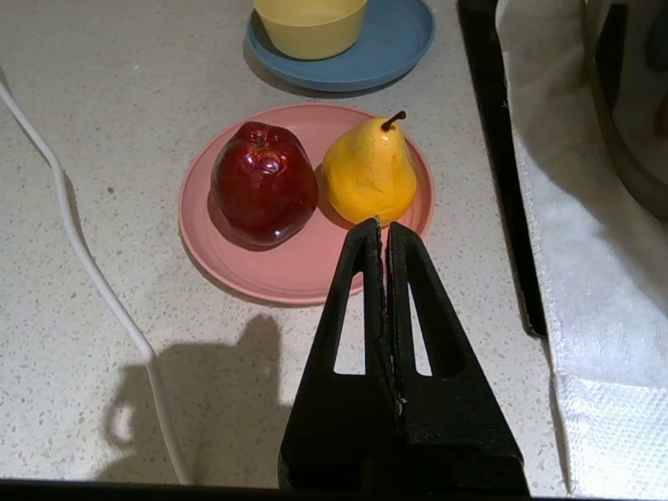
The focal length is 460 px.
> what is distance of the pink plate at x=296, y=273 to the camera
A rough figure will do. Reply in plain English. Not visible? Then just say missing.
Measured from the camera, the pink plate at x=296, y=273 is 13 inches away.
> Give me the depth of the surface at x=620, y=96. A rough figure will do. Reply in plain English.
Seen from the camera, the surface at x=620, y=96 lies at a depth of 13 inches.
